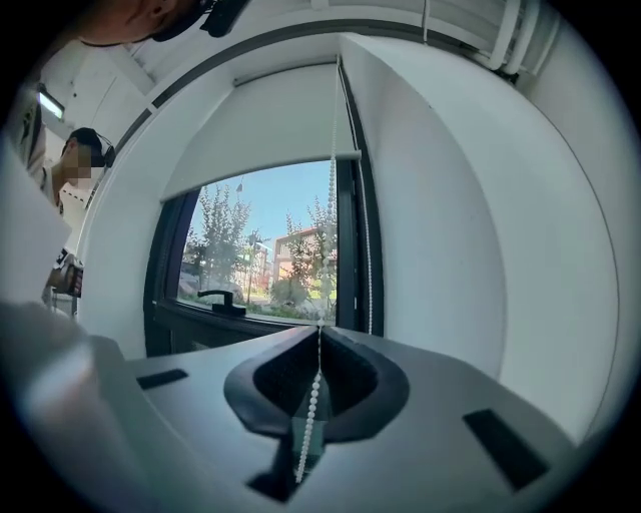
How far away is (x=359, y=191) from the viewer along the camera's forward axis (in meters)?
0.328

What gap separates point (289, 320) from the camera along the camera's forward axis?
14.22 inches

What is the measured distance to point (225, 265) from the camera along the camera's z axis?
43.3cm

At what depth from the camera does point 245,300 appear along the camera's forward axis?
0.399 meters

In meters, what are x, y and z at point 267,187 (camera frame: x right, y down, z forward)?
(-0.178, -0.223, 0.466)

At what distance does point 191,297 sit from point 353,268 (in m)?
0.545

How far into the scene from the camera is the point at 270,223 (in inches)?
17.25

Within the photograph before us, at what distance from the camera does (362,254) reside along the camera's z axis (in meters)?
0.306

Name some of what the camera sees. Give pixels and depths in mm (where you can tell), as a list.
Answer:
- dark handle [227,298]: 387 mm
- white roller blind [263,129]

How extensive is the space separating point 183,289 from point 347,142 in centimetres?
71.2

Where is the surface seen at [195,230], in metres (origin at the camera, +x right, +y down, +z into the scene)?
(-0.481, -0.091, 0.480)

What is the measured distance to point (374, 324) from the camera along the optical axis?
24.6 cm

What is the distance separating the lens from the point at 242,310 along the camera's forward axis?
0.380 meters

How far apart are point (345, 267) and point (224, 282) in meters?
0.370

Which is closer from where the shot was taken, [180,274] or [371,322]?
[371,322]

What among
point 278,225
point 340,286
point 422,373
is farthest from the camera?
point 278,225

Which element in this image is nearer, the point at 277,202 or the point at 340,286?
the point at 340,286

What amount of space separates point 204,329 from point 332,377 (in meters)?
0.430
